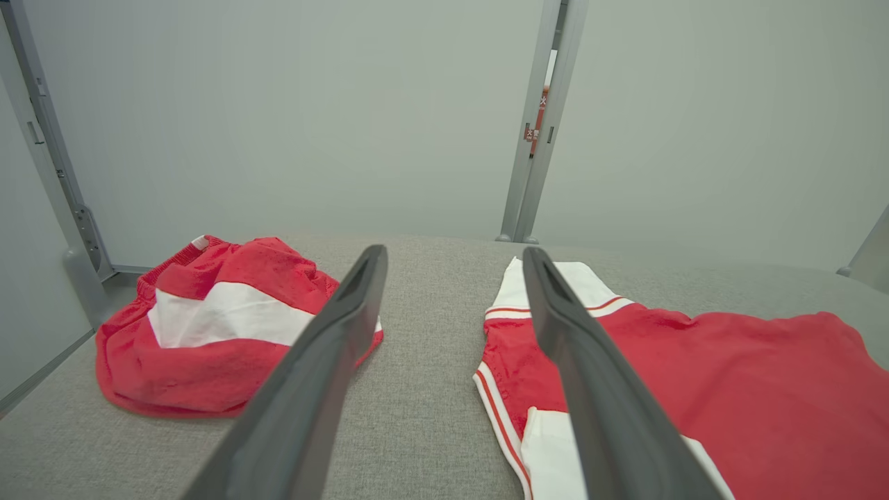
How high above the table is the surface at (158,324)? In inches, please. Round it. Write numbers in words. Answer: two inches
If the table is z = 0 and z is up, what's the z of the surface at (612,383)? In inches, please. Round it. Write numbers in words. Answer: seven inches
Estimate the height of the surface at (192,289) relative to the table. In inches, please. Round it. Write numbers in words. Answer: three inches
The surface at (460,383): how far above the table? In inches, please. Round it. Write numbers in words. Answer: zero inches
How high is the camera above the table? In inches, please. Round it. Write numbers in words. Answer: nine inches
